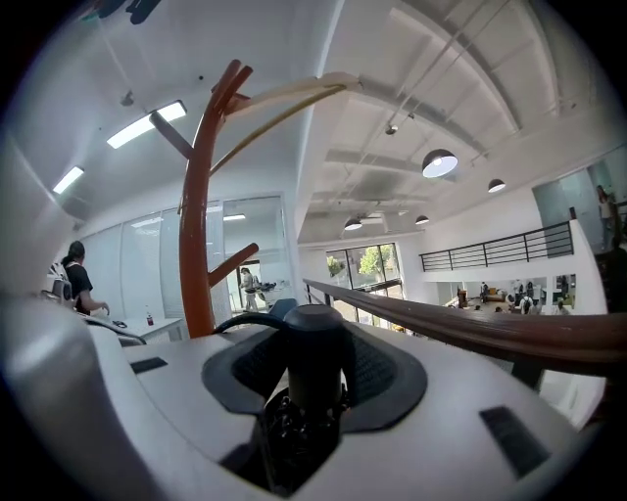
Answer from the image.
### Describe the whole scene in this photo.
This is a fisheye view of a bright indoor space with white walls and a high ceiling, seen from an upper level beside a railing. A reddish-brown stand with angled pegs rises in front, near a black device on a pale surface. A person in dark clothing stands at the left, and tall windows let in daylight further back.

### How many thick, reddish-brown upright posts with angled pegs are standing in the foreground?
There is one such post.

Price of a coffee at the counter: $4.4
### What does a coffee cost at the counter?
A coffee costs $4.4.

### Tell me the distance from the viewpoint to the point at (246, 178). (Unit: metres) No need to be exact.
Looks like 2.1 meters.

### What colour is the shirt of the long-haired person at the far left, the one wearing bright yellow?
Black

